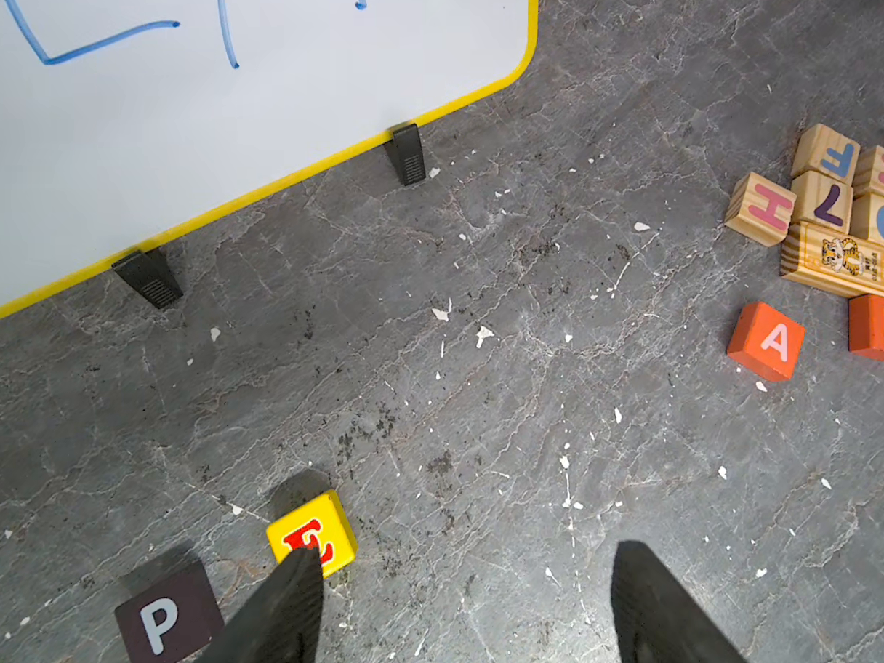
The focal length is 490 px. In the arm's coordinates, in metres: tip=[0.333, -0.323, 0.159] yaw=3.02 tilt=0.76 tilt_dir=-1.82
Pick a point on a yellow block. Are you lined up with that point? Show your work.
Yellow block: pixel (317, 524)
Going straight down, the gripper lands at: (431, 506)
Error right in the picture ≈ -0.050 m
Error up in the picture ≈ -0.004 m
Picture right, in the arm's axes = (cos(yaw), sin(yaw)) = (cos(3.02), sin(3.02)) = (-0.993, 0.121)
Picture up, in the arm's axes = (-sin(yaw), cos(yaw)) = (-0.121, -0.993)
Move = error right × picture right + error up × picture up = -0.050 × (-0.993, 0.121) + (-0.004) × (-0.121, -0.993) = (0.050, -0.002) m
New position = tip + move = (0.333, -0.323) + (0.050, -0.002) = (0.383, -0.325) m
Distance to move = √(0.050² + (-0.002)²) = 0.050 m
Lined up (within 0.02 m)? 0.050 ≥ 0.02, so no
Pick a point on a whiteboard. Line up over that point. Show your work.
Whiteboard: pixel (59, 73)
Going straight down, the gripper lands at: (431, 506)
Error right in the picture ≈ -0.135 m
Error up in the picture ≈ 0.140 m
Picture right, in the arm's axes = (cos(yaw), sin(yaw)) = (cos(3.02), sin(3.02)) = (-0.993, 0.121)
Picture up, in the arm's axes = (-sin(yaw), cos(yaw)) = (-0.121, -0.993)
Move = error right × picture right + error up × picture up = -0.135 × (-0.993, 0.121) + 0.140 × (-0.121, -0.993) = (0.117, -0.155) m
New position = tip + move = (0.333, -0.323) + (0.117, -0.155) = (0.450, -0.478) m
Distance to move = √(0.117² + (-0.155)²) = 0.194 m
Lined up to begin with (within 0.02 m)? 0.194 ≥ 0.02, so no
